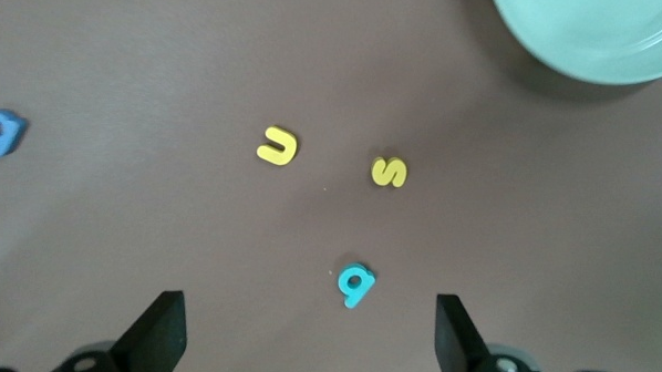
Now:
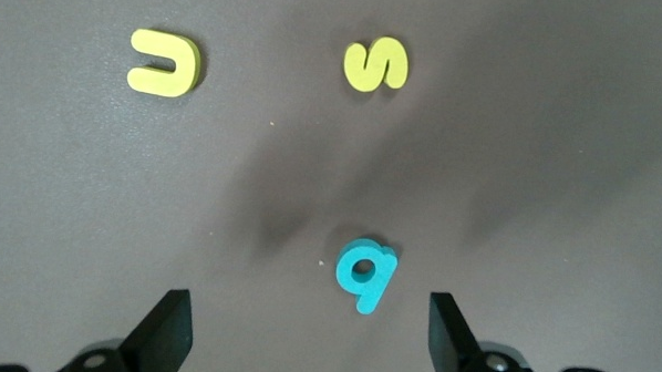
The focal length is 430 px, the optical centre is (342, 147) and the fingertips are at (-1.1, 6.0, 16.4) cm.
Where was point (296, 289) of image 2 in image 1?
[311, 285]
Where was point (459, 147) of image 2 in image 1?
[425, 223]
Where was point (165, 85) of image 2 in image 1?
[276, 158]
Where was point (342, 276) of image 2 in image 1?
[341, 282]
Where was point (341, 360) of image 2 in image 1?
[327, 334]
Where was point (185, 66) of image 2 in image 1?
[289, 150]
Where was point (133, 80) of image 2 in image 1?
[260, 151]
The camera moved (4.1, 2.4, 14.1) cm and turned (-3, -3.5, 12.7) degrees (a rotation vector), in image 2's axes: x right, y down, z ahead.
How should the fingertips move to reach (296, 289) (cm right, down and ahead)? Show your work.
Match in image 1: (311, 285)
Lens distortion: small
Without the rotation = (311, 285) rotated by (3, 3.5, -12.7) degrees = (366, 261)
Parallax in x = 366 - 296 = 70 px
Pixels from centre = 366 - 342 = 24 px
Depth = (focal length * move right - pixels from centre * move ahead) / parallax = (430 * 4.1 - 24 * 14.1) / 70 = (1763 - 338.4) / 70 = 1424.6 / 70 = 20.4 cm
Right of the camera = (x - centre x) * depth / focal length = (296 - 342) * 20.4 / 430 = -2.2 cm
Down from the camera = (y - centre y) * depth / focal length = (289 - 147) * 20.4 / 430 = 6.7 cm
From the fingertips = (right, down, depth) - fingertips = (-2.2, 6.7, 20.4) - (-1.1, 6.0, 16.4) = (-1.1, 0.7, 4.0) cm
Between the fingers? no
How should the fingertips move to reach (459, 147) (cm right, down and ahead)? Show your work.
Match in image 1: (425, 223)
Lens distortion: small
Without the rotation = (425, 223) rotated by (3, 3.5, -12.7) degrees = (464, 178)
Parallax in y = 178 - 147 = 31 px
Pixels from centre = 178 - 147 = 31 px
Depth = (focal length * move down - pixels from centre * move ahead) / parallax = (430 * 2.4 - 31 * 14.1) / 31 = (1032 - 437.1) / 31 = 594.9 / 31 = 19.2 cm
Right of the camera = (x - centre x) * depth / focal length = (459 - 342) * 19.2 / 430 = 5.2 cm
Down from the camera = (y - centre y) * depth / focal length = (147 - 147) * 19.2 / 430 = 0.0 cm
From the fingertips = (right, down, depth) - fingertips = (5.2, 0.0, 19.2) - (-1.1, 6.0, 16.4) = (6.3, -6.0, 2.8) cm
Between the fingers? no
